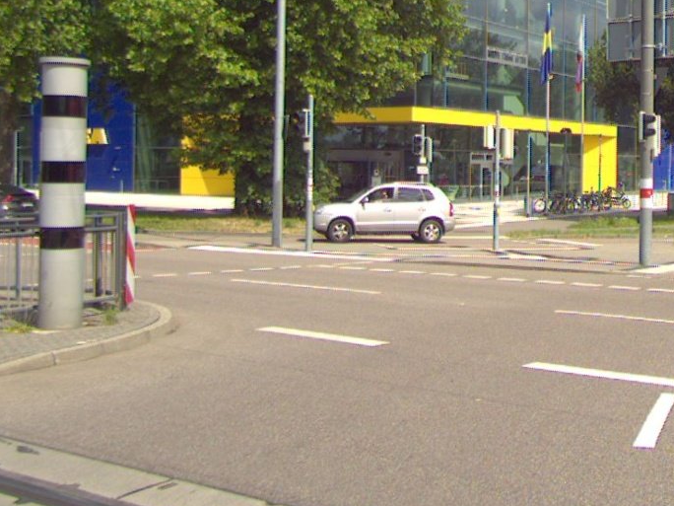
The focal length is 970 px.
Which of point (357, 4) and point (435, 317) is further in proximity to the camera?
point (357, 4)

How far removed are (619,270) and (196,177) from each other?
5034 centimetres

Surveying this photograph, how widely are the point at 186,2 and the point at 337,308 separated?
21.8 meters

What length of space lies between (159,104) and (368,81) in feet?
25.2

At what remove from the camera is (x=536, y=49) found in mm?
46844

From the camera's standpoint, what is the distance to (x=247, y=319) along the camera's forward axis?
1043cm

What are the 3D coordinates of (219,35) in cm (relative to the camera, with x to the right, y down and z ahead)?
(-385, -697, 3273)

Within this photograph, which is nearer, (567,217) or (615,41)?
(615,41)

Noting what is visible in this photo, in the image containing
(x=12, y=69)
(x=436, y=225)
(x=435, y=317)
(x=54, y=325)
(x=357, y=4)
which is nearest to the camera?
(x=54, y=325)

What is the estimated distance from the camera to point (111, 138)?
68781 mm

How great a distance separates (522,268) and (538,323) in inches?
260

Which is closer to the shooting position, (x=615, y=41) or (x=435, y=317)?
(x=435, y=317)

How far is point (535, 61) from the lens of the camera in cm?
4690

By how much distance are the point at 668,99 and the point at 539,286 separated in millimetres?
29071

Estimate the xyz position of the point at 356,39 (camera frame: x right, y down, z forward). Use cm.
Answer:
(64, -676, 3191)

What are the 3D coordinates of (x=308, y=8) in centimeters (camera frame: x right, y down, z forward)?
(-87, -744, 3073)

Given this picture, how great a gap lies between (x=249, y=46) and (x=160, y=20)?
3606 mm

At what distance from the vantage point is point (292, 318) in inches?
406

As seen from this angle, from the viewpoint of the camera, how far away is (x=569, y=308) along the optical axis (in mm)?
11047

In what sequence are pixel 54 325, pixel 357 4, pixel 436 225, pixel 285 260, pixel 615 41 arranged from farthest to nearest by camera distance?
pixel 357 4, pixel 436 225, pixel 615 41, pixel 285 260, pixel 54 325

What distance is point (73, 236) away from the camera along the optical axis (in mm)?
11087

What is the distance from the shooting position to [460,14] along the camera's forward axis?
37225 mm

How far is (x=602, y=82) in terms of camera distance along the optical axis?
43081mm
